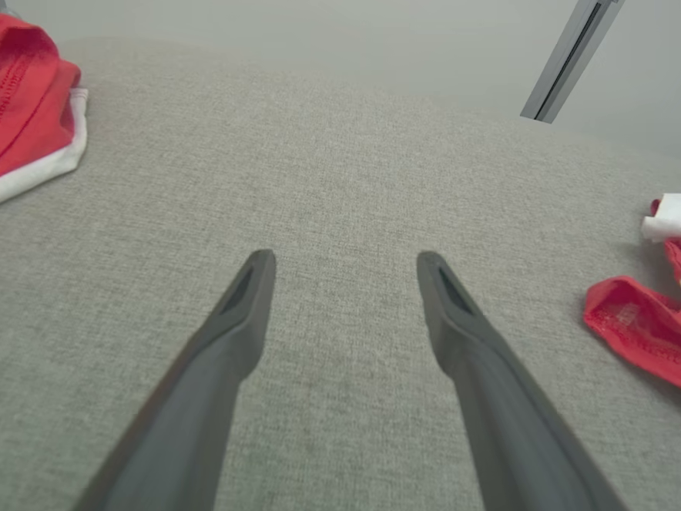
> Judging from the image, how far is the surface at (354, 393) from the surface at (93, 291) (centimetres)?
~11.0 cm
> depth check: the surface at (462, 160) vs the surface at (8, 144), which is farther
The surface at (462, 160)
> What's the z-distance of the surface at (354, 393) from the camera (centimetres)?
~14.1 cm
